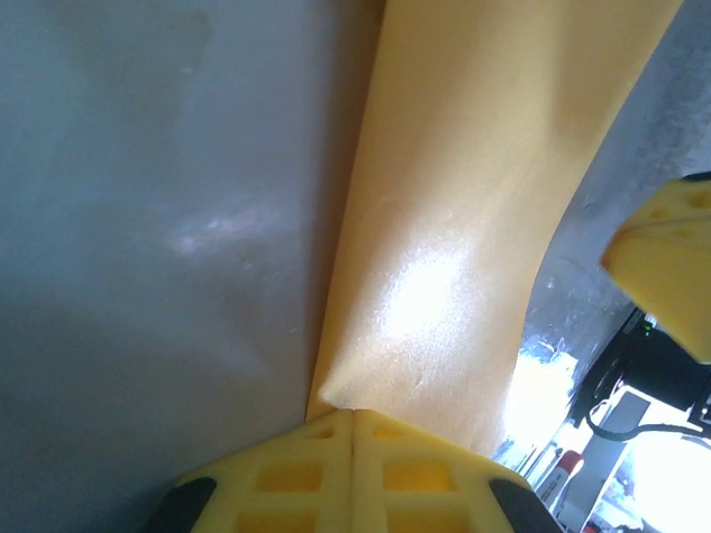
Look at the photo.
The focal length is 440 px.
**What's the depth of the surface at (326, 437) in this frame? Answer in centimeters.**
8

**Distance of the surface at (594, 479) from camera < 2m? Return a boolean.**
True

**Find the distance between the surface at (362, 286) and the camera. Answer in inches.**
3

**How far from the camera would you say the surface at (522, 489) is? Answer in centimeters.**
6

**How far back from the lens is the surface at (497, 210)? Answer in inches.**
4

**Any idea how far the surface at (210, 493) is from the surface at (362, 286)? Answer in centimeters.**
4

